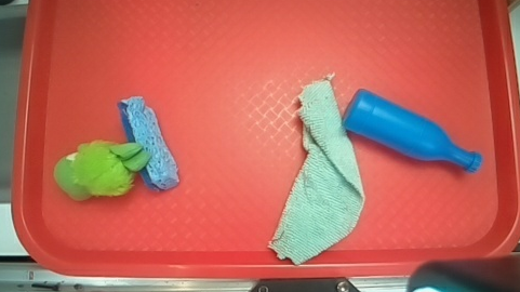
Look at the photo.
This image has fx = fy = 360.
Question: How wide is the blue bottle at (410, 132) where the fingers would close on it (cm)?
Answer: Approx. 3.2 cm

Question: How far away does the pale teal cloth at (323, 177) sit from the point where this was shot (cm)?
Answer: Approx. 27.7 cm

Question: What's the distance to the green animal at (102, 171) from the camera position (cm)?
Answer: Approx. 24.6 cm

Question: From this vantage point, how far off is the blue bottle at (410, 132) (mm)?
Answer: Approx. 268 mm

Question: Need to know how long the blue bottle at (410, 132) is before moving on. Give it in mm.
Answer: Approx. 117 mm

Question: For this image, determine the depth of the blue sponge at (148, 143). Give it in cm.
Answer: Approx. 25.9 cm

